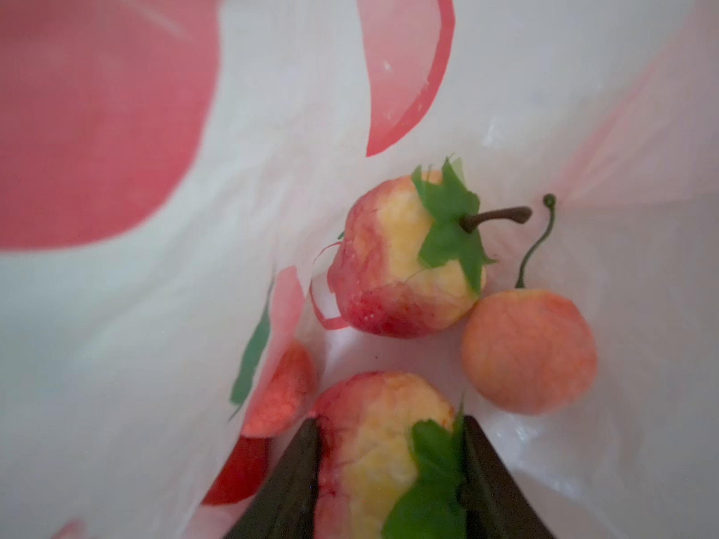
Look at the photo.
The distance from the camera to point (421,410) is 0.079 m.
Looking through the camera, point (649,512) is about 0.090 m away.
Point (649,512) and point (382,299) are 0.107 m apart.
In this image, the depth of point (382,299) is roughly 0.102 m.
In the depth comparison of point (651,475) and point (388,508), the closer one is point (388,508).
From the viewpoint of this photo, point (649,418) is 0.092 m away.
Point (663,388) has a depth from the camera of 0.091 m.
